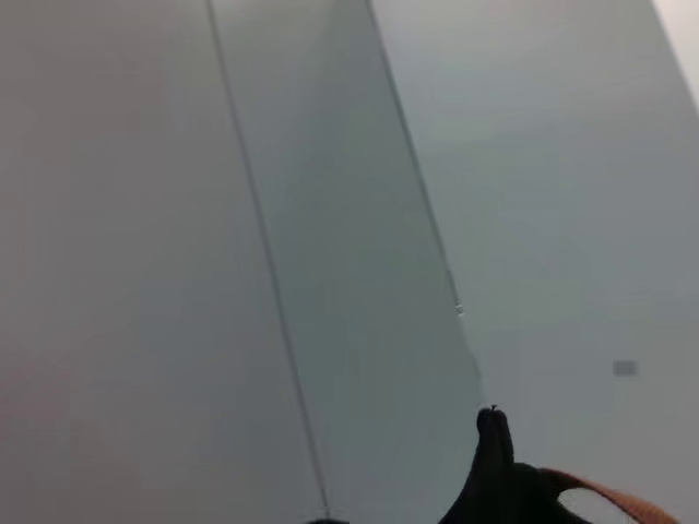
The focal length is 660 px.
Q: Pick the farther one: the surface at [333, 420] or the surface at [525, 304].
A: surface at [525, 304]
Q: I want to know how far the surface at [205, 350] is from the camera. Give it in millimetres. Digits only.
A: 634
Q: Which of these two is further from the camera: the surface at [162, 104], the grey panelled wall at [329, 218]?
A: grey panelled wall at [329, 218]
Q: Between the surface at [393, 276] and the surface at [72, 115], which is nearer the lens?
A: surface at [72, 115]
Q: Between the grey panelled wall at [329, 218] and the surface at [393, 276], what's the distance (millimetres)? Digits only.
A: 144
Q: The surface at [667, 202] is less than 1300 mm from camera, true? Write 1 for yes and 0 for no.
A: 1
